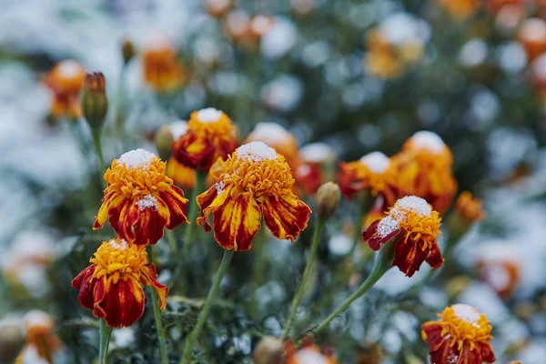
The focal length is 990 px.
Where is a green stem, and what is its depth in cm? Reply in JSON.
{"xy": [303, 278], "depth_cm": 38.8}
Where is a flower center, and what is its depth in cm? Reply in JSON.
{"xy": [257, 170], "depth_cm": 37.0}
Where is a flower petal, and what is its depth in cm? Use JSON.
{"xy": [236, 220], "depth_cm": 36.1}
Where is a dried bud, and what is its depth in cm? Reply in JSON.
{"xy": [94, 99], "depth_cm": 44.2}
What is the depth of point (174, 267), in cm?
42.9
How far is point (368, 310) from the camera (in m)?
0.469
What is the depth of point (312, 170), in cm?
50.9
